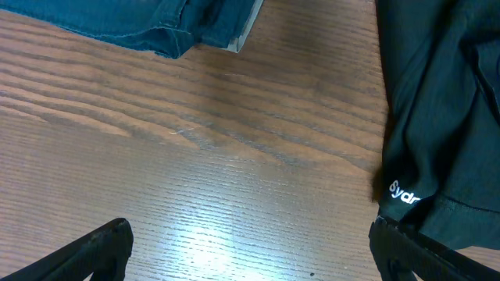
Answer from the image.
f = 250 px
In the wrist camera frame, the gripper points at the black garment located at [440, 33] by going up.
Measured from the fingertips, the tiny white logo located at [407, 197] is 16 centimetres away.
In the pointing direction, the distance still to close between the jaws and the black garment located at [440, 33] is 16 centimetres.
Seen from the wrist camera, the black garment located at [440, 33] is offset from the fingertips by 16 centimetres right.
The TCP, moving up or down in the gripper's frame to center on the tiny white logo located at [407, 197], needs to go 5 centimetres down.
